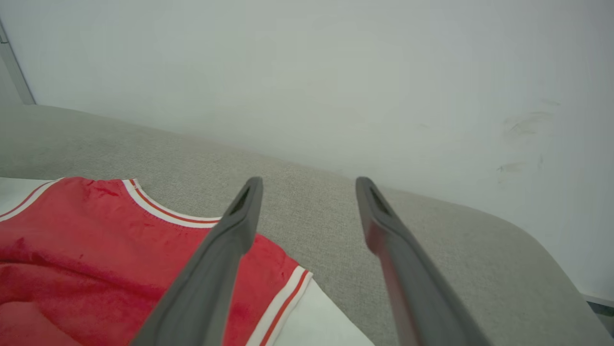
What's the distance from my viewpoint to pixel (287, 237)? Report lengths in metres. About 0.254 m.
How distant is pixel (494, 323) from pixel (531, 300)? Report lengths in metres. About 0.073 m.
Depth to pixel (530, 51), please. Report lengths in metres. About 0.386 m.
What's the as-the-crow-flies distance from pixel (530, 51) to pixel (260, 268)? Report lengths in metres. About 0.554 m.
